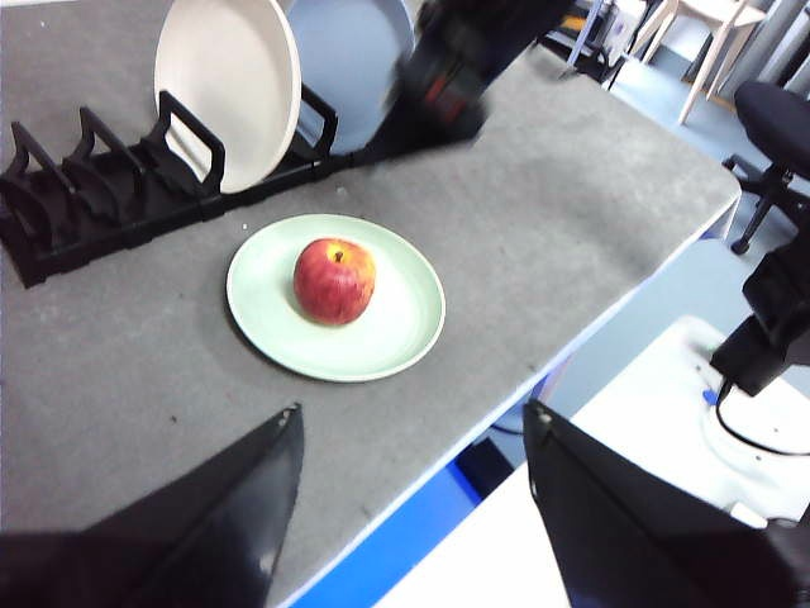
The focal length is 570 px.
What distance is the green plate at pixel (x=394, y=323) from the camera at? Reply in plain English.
Roughly 21.4 inches.
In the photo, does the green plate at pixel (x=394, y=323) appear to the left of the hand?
yes
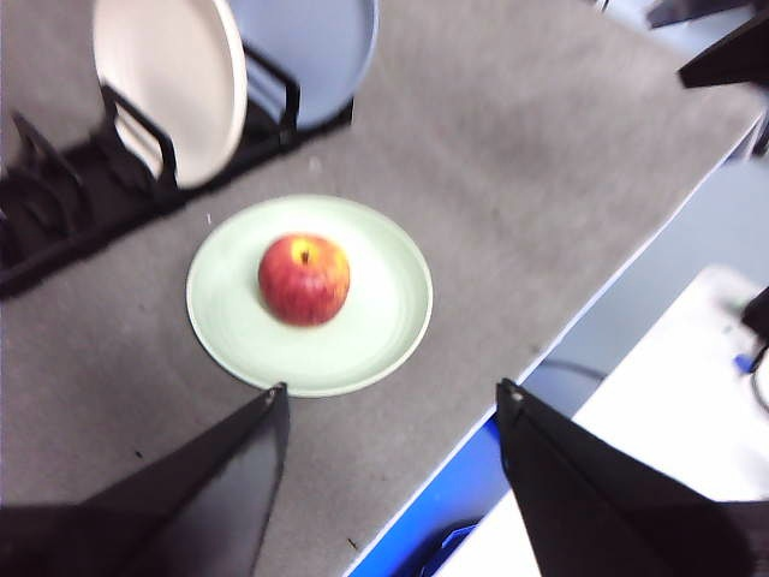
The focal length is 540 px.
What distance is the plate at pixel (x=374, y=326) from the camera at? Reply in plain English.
Roughly 18.0 inches.
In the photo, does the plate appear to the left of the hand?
yes
